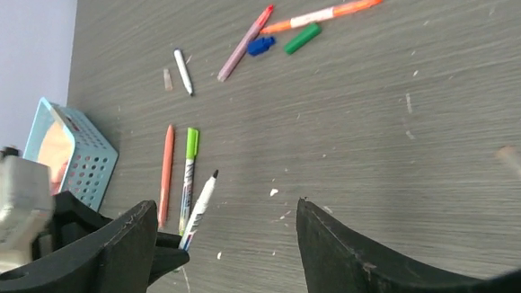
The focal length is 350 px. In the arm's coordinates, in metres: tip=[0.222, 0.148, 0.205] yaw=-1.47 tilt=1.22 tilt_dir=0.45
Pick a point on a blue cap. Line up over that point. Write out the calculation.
Blue cap: at (258, 47)
Spot straight below the gripper: (387, 221)
Gap right in the picture ≈ -0.117 m
Gap up in the picture ≈ 0.196 m
Picture right, in the arm's axes = (cos(yaw), sin(yaw)) = (cos(-1.47), sin(-1.47)) = (0.101, -0.995)
Picture up, in the arm's axes = (-sin(yaw), cos(yaw)) = (0.995, 0.101)
Move = gap right × picture right + gap up × picture up = -0.117 × (0.101, -0.995) + 0.196 × (0.995, 0.101) = (0.183, 0.136) m
New position = tip + move = (0.222, 0.148) + (0.183, 0.136) = (0.405, 0.284) m
Length of the move = √(0.183² + 0.136²) = 0.228 m
Already lined up (within 0.02 m)? 0.228 ≥ 0.02, so no
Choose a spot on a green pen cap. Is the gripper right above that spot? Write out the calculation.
Green pen cap: at (312, 30)
Spot straight below the gripper: (387, 221)
Gap right in the picture ≈ -0.050 m
Gap up in the picture ≈ 0.190 m
Picture right, in the arm's axes = (cos(yaw), sin(yaw)) = (cos(-1.47), sin(-1.47)) = (0.101, -0.995)
Picture up, in the arm's axes = (-sin(yaw), cos(yaw)) = (0.995, 0.101)
Move = gap right × picture right + gap up × picture up = -0.050 × (0.101, -0.995) + 0.190 × (0.995, 0.101) = (0.184, 0.069) m
New position = tip + move = (0.222, 0.148) + (0.184, 0.069) = (0.406, 0.217) m
Length of the move = √(0.184² + 0.069²) = 0.197 m
Lined up (within 0.02 m)? 0.197 ≥ 0.02, so no
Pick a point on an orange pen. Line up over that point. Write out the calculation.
Orange pen: at (350, 7)
Spot straight below the gripper: (387, 221)
Gap right in the picture ≈ -0.010 m
Gap up in the picture ≈ 0.197 m
Picture right, in the arm's axes = (cos(yaw), sin(yaw)) = (cos(-1.47), sin(-1.47)) = (0.101, -0.995)
Picture up, in the arm's axes = (-sin(yaw), cos(yaw)) = (0.995, 0.101)
Move = gap right × picture right + gap up × picture up = -0.010 × (0.101, -0.995) + 0.197 × (0.995, 0.101) = (0.195, 0.030) m
New position = tip + move = (0.222, 0.148) + (0.195, 0.030) = (0.417, 0.178) m
Length of the move = √(0.195² + 0.030²) = 0.197 m
Already lined up (within 0.02 m)? 0.197 ≥ 0.02, so no
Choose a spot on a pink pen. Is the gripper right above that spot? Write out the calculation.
Pink pen: at (240, 49)
Spot straight below the gripper: (387, 221)
Gap right in the picture ≈ -0.145 m
Gap up in the picture ≈ 0.205 m
Picture right, in the arm's axes = (cos(yaw), sin(yaw)) = (cos(-1.47), sin(-1.47)) = (0.101, -0.995)
Picture up, in the arm's axes = (-sin(yaw), cos(yaw)) = (0.995, 0.101)
Move = gap right × picture right + gap up × picture up = -0.145 × (0.101, -0.995) + 0.205 × (0.995, 0.101) = (0.189, 0.165) m
New position = tip + move = (0.222, 0.148) + (0.189, 0.165) = (0.411, 0.313) m
Length of the move = √(0.189² + 0.165²) = 0.251 m
Lined up (within 0.02 m)? 0.251 ≥ 0.02, so no
